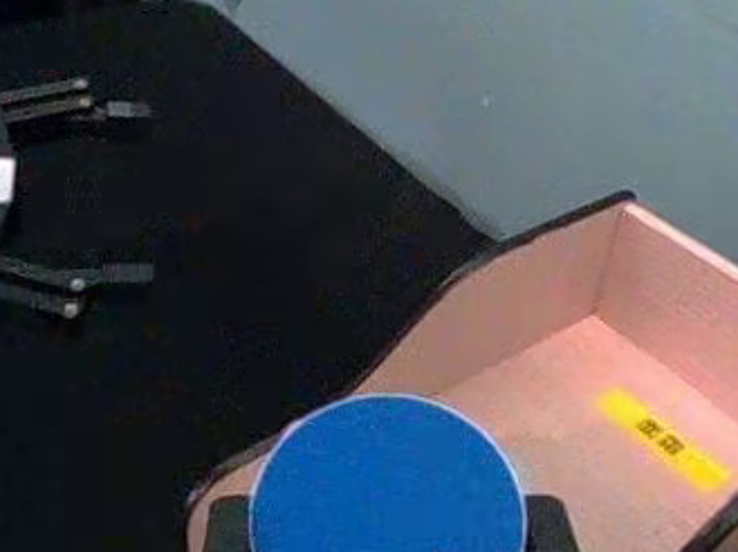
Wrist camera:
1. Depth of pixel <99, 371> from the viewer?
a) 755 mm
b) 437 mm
b
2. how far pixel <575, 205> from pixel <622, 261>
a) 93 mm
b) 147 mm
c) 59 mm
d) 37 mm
b
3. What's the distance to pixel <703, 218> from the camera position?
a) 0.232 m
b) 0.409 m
b
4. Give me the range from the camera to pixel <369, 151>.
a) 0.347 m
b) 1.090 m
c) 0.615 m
c
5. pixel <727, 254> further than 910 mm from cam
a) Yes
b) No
b
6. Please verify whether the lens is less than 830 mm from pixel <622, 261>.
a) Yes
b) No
a
